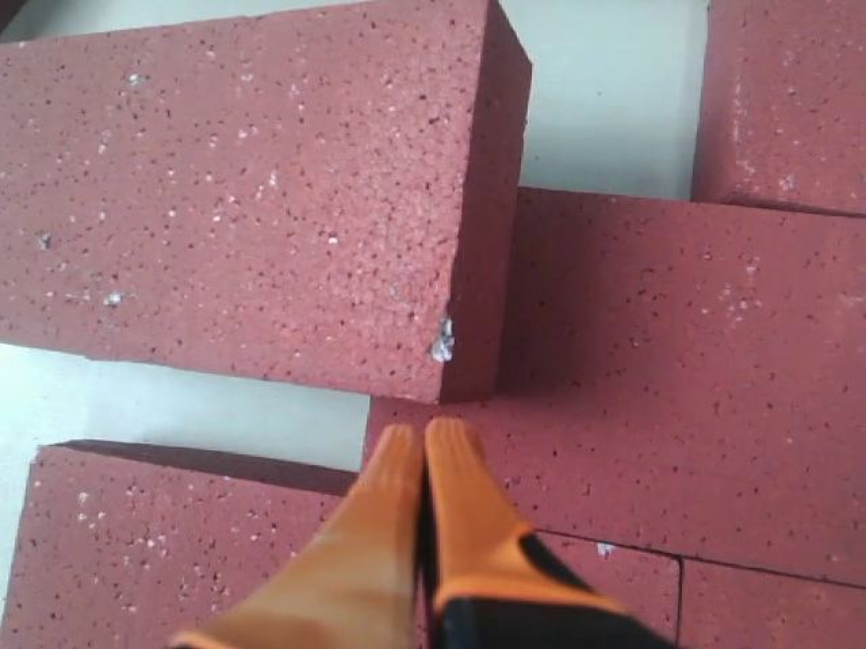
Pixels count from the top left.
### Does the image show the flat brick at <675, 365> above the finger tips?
yes

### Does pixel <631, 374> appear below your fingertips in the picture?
no

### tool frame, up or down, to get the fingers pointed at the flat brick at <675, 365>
down

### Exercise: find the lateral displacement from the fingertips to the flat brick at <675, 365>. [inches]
right: 3.4 in

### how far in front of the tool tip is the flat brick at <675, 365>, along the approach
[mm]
105 mm

